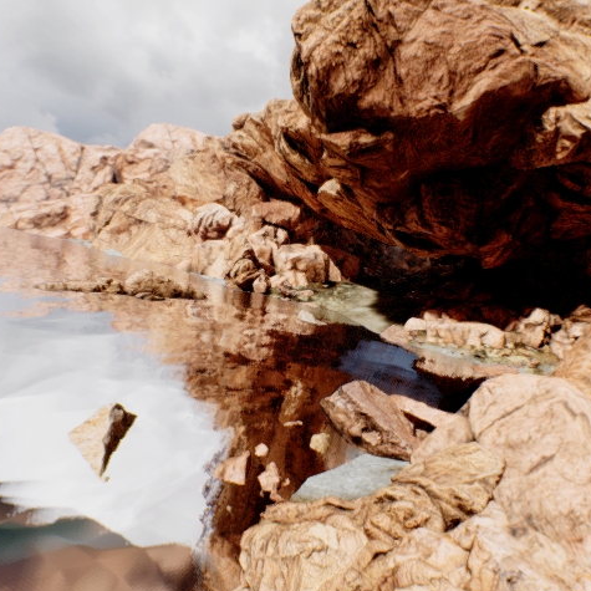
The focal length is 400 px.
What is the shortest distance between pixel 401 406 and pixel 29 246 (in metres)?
65.4

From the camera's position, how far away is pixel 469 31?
102 feet

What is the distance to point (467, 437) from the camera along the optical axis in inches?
372

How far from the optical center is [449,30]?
31.2 m

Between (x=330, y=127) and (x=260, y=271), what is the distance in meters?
29.7

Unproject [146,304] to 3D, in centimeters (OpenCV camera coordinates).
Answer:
(-1418, 80, 3811)

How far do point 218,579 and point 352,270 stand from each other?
67059mm

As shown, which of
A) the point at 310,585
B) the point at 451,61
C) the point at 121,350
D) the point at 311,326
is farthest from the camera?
the point at 311,326

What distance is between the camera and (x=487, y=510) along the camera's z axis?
7.84 m

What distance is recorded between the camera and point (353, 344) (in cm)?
3854

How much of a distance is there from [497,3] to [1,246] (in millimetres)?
69586

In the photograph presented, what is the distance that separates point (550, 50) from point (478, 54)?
10.1 metres

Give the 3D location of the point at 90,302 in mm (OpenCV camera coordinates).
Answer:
(-17478, 613, 34213)

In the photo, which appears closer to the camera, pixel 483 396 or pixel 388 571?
pixel 388 571

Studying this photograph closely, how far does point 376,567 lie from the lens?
7555 mm

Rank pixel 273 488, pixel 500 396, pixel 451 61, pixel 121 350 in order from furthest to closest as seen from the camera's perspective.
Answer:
pixel 451 61
pixel 121 350
pixel 273 488
pixel 500 396

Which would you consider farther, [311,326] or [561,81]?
[311,326]

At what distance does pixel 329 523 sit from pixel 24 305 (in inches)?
1161

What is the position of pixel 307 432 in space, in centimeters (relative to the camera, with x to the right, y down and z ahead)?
(56, 605, 1774)

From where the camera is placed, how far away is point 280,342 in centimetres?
3325

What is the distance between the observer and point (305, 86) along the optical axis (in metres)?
40.5

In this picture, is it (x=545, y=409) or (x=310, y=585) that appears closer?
(x=310, y=585)

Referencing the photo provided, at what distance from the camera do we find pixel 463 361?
132 feet
